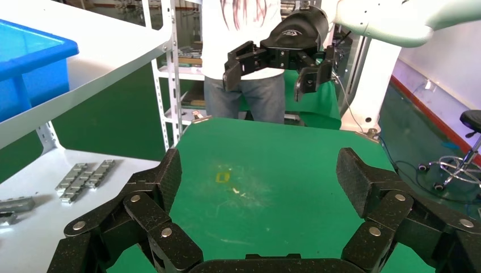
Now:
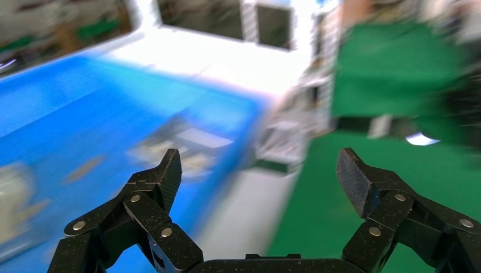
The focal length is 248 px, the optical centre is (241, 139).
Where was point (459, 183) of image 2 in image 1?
[293, 158]
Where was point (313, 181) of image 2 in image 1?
hidden
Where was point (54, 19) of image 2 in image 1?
out of view
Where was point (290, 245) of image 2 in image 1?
hidden
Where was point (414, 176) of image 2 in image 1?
[260, 154]
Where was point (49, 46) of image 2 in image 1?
out of view
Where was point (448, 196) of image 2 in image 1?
[283, 168]
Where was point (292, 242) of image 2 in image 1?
hidden
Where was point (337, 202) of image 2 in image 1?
[187, 183]
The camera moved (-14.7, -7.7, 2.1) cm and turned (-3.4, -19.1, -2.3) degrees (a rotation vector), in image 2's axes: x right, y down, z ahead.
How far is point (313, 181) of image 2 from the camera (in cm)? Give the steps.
Match in image 1: hidden, so can't triangulate
Depth ~ 59.5 cm
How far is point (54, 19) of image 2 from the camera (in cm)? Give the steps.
Match in image 1: out of view, so can't triangulate
Depth ~ 249.1 cm
